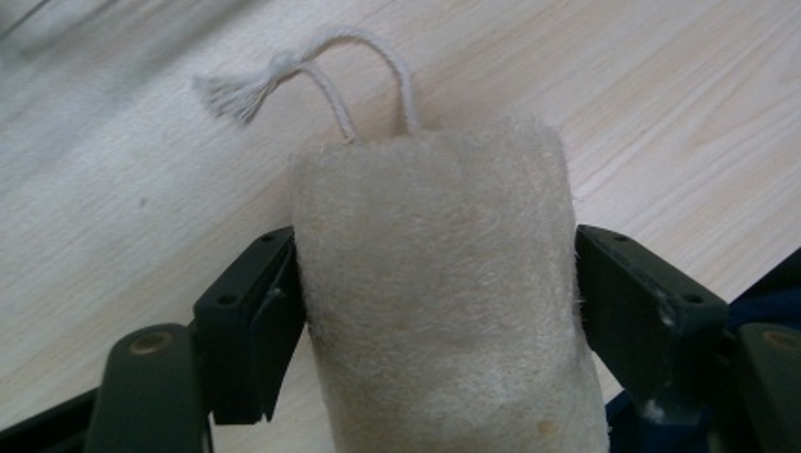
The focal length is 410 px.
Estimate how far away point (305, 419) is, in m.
0.134
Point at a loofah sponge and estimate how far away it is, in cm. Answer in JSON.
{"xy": [435, 221], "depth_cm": 7.3}
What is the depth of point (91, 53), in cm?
9.5
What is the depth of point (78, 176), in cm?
10.1
